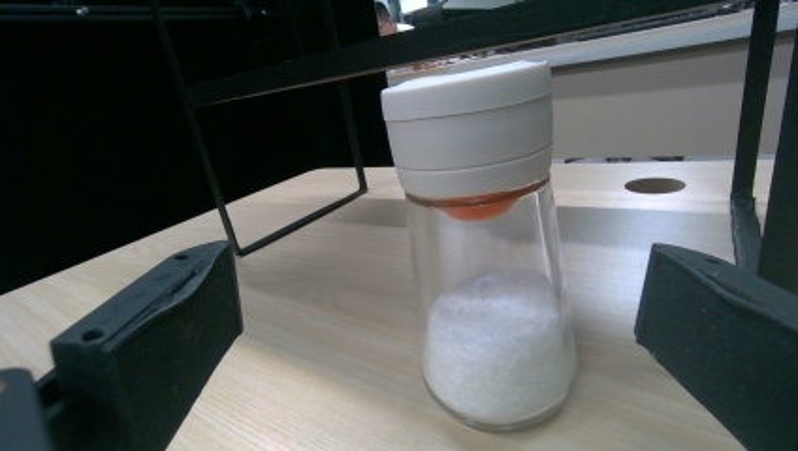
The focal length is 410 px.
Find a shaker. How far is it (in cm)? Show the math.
Position in the image: (488, 245)
Edge pixels: (413, 261), (560, 238)
Size in pixels = √((560 − 413)² + (261 − 238)²) = 149 px
Physical size ≈ 5.4 cm
Depth = focal length × physical size ÷ size in pixels = 410 × 5.4 ÷ 149 = 14.9 cm
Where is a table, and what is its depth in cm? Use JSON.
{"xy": [311, 311], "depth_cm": 27.7}
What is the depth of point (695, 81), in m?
1.276
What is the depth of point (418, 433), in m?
0.172
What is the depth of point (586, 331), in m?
0.214
